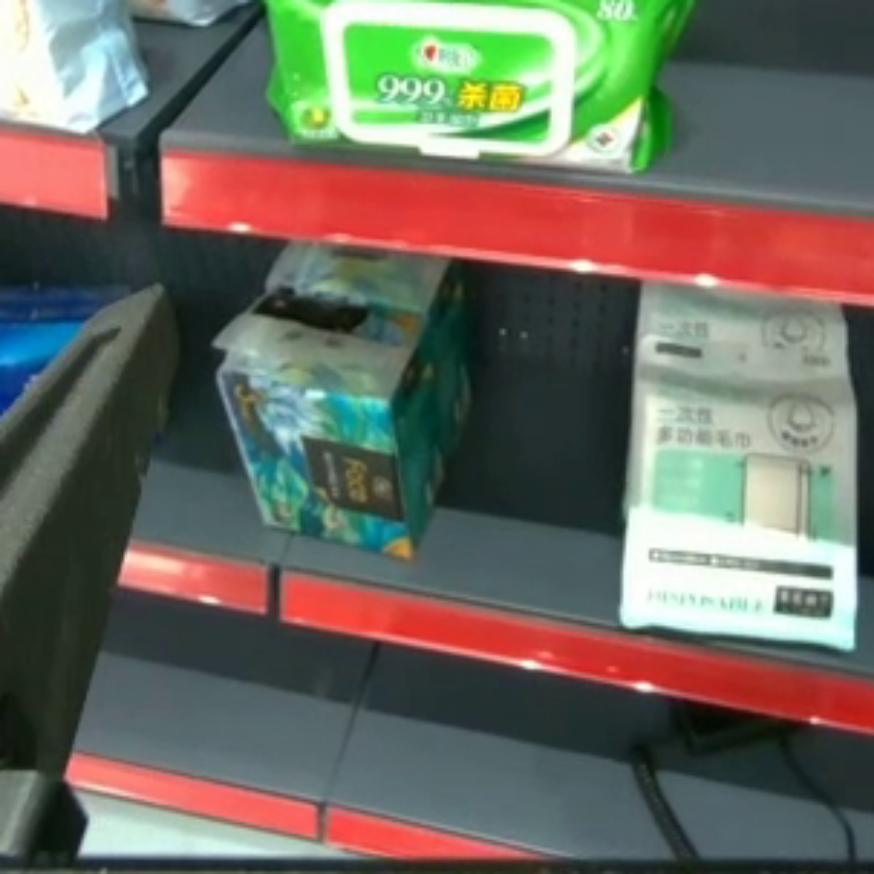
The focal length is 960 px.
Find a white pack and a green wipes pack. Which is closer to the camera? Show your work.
White pack: pixel (742, 460), depth ~ 71.1 cm
Green wipes pack: pixel (474, 36), depth ~ 41.5 cm
Comparison: 41.5 < 71.1
Closer to the camera: green wipes pack
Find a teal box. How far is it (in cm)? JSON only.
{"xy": [347, 385], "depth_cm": 63.2}
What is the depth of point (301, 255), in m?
0.753
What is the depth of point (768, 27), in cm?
58.0
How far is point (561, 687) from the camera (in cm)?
102.3
